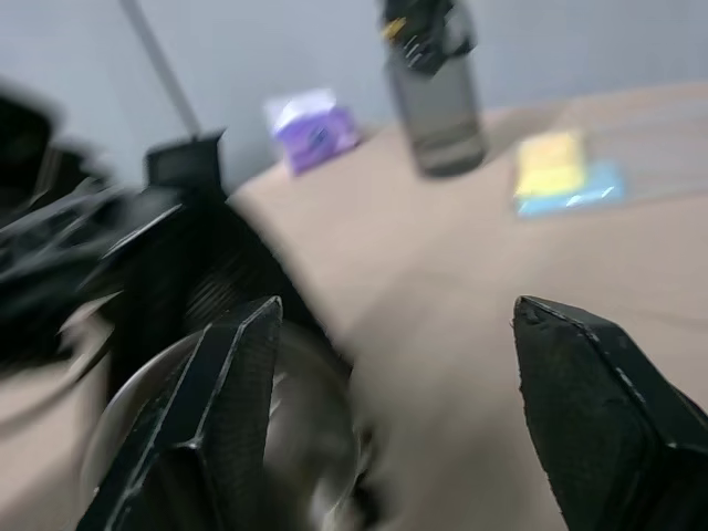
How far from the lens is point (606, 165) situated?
34.1cm

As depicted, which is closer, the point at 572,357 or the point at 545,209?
the point at 572,357

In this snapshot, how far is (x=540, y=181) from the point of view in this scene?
14.32 inches

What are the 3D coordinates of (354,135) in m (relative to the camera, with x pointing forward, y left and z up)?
(0.687, -0.010, 0.205)

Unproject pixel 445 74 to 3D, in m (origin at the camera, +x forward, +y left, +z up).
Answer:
(0.415, -0.093, 0.183)

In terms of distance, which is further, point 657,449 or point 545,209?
point 545,209

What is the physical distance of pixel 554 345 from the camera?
8.0cm

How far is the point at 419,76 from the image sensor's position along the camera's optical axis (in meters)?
0.418

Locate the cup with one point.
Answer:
[300, 426]

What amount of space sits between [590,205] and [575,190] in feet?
0.084

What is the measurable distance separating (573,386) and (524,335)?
0.072 ft

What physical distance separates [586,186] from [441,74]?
0.574ft

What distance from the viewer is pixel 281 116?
68.5 cm

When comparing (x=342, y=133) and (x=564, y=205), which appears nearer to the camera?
(x=564, y=205)

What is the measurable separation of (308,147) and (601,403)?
25.73 inches

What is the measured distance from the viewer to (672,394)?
61mm

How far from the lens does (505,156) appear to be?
17.20 inches

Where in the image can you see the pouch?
(205, 283)

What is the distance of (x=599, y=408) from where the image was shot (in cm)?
6.6
